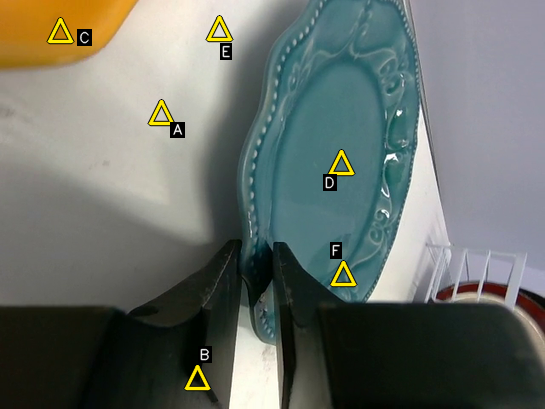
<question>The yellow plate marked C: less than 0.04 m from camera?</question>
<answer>Nope.</answer>
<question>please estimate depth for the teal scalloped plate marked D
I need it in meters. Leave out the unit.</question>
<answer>0.197</answer>
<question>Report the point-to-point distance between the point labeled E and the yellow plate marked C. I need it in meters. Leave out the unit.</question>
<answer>0.056</answer>
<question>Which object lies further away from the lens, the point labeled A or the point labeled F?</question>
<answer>point labeled F</answer>
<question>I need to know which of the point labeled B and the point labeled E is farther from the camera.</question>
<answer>point labeled E</answer>
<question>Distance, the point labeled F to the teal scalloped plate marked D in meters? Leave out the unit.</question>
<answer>0.075</answer>
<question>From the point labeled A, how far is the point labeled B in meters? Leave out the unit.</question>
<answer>0.080</answer>
